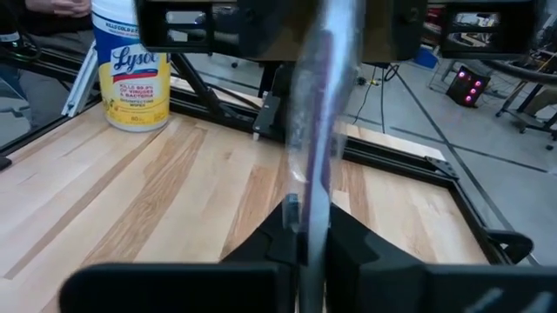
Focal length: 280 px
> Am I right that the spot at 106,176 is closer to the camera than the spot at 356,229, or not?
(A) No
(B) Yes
(A)
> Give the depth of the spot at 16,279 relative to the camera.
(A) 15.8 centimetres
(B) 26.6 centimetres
(B)
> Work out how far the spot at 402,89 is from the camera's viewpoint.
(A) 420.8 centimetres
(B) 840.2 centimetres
(A)
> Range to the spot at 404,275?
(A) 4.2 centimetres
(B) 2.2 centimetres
(A)
